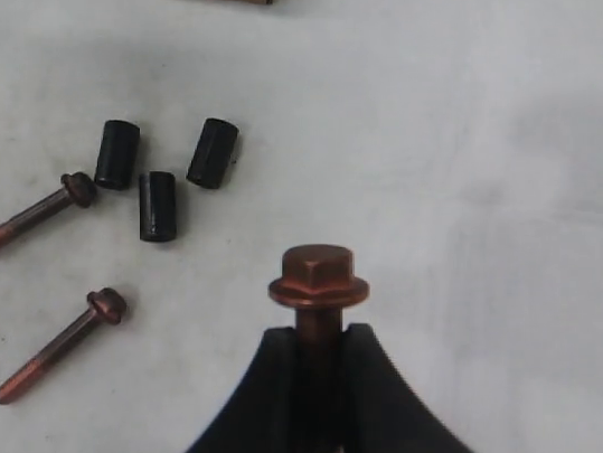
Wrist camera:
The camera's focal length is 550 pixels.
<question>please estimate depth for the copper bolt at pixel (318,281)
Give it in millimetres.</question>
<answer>101 mm</answer>
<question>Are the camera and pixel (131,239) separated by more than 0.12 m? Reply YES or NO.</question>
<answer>YES</answer>
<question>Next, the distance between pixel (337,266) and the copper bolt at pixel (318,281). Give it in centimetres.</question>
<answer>0.5 cm</answer>
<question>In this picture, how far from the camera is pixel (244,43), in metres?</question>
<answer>0.294 m</answer>
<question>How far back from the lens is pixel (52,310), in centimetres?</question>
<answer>27.9 cm</answer>
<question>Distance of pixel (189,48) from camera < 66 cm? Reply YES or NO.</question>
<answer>YES</answer>
